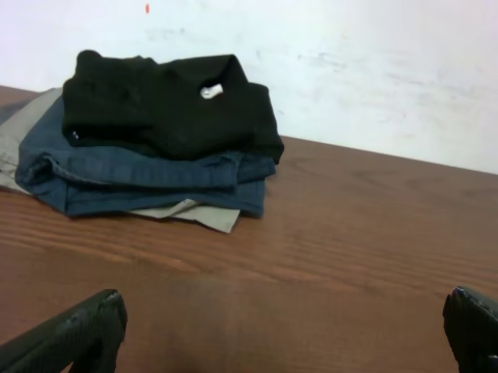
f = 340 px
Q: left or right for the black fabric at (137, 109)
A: left
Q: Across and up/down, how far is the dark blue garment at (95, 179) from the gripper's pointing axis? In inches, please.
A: left by 6.9 in / down by 2.3 in
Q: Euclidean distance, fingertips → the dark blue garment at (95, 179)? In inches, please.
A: 11.0 in
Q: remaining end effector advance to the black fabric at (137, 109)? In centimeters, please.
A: 28.0 cm
